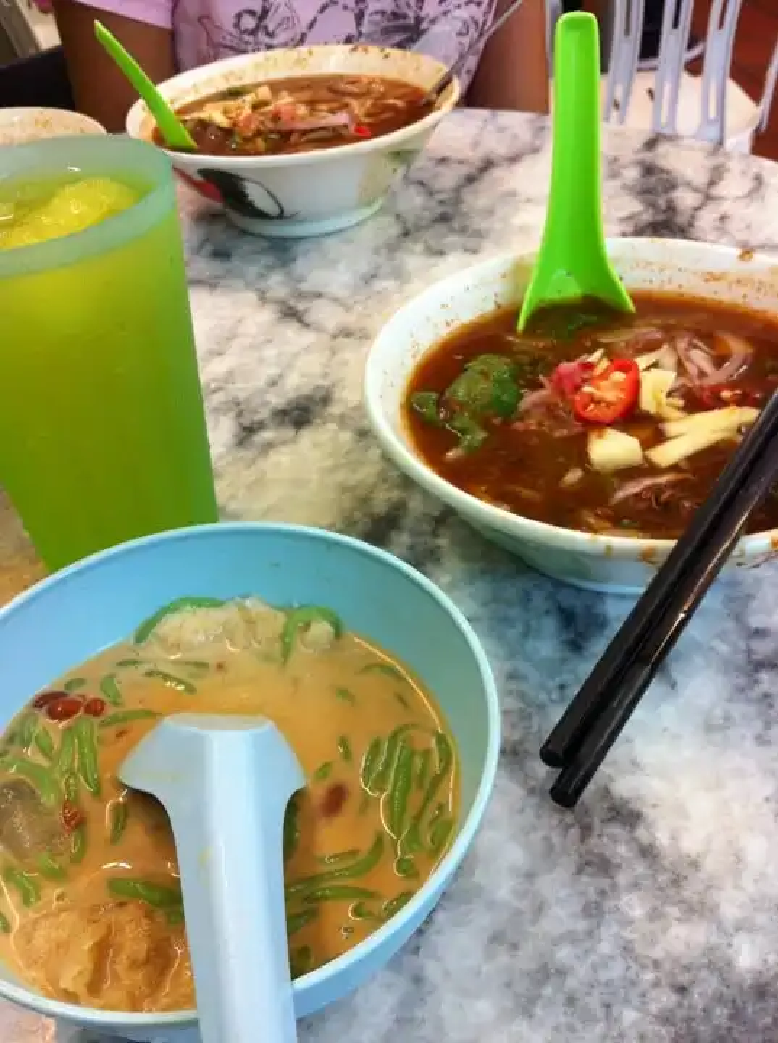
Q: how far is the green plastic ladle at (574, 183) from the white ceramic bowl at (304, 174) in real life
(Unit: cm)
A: 14.0 centimeters
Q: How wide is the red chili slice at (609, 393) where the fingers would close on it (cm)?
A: Something like 1.9 centimeters.
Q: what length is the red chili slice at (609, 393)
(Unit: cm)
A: Best guess, 2.9 centimeters.
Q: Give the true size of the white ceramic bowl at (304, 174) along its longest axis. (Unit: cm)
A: My estimate is 15.3 centimeters.
